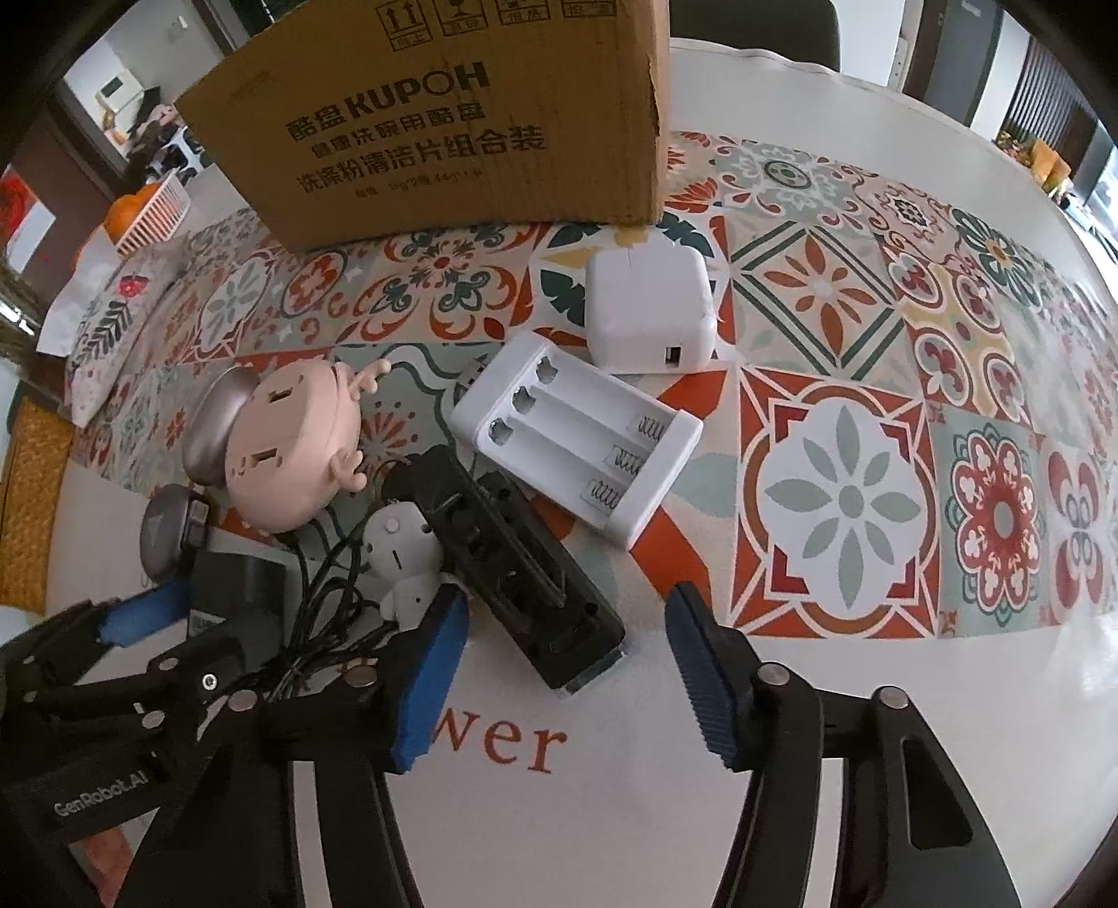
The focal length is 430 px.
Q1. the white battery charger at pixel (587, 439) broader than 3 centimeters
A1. Yes.

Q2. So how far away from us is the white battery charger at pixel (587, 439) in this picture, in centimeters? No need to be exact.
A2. 14 centimeters.

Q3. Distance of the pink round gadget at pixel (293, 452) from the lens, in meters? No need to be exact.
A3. 0.12 meters.

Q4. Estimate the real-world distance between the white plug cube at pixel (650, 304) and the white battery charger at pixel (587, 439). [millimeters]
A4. 50 millimeters.

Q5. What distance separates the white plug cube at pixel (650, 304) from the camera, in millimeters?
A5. 130 millimeters.

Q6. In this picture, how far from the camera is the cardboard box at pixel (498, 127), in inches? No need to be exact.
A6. 5 inches.

